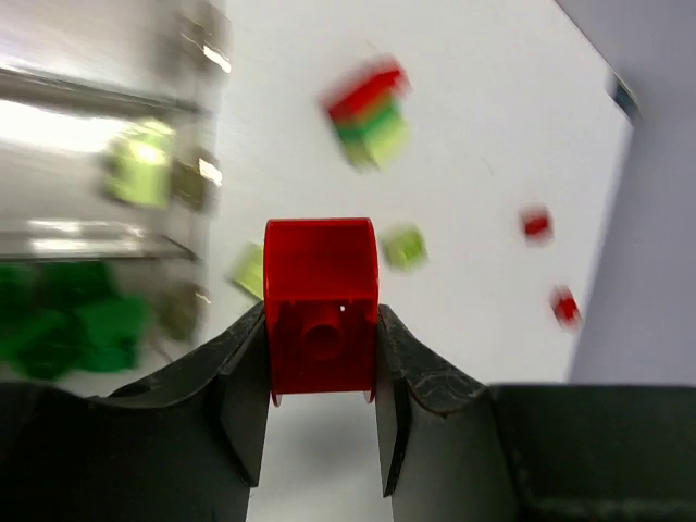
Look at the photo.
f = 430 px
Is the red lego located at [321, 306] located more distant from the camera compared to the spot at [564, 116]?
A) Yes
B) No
B)
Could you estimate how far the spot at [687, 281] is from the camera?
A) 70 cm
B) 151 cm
A)
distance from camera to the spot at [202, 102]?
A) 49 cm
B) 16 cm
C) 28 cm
C)
